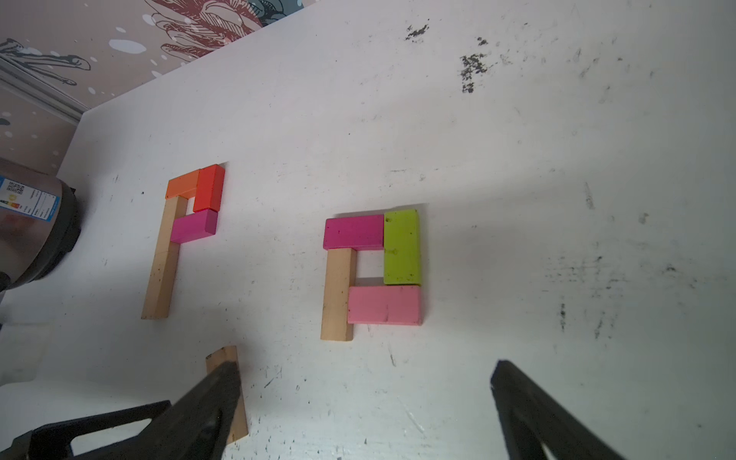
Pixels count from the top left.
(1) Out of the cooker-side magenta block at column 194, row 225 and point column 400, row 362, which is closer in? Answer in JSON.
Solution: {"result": "point column 400, row 362"}
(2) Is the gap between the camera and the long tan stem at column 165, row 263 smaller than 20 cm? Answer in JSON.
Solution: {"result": false}
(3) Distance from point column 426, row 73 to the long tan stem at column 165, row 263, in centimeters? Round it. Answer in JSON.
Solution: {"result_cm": 38}
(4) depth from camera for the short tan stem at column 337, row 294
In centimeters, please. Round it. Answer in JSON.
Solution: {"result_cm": 23}
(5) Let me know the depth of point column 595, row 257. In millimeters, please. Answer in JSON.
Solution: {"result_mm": 185}
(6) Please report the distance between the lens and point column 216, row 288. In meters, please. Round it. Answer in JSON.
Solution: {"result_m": 0.30}
